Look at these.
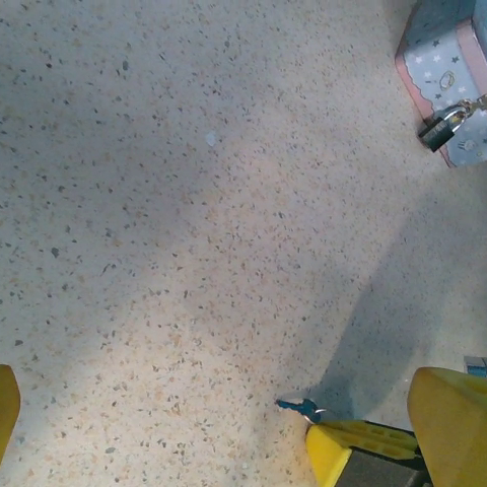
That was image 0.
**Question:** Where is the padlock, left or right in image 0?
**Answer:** right

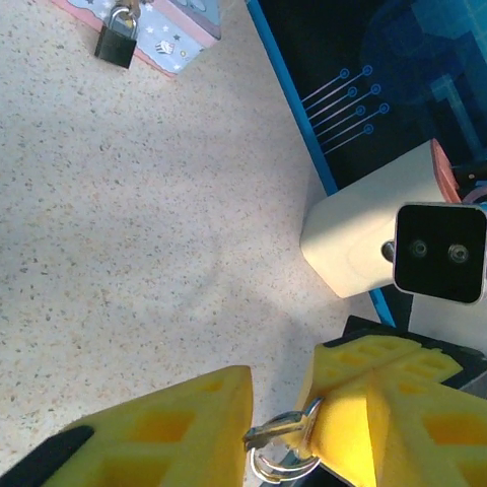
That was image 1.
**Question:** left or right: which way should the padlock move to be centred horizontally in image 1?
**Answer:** right

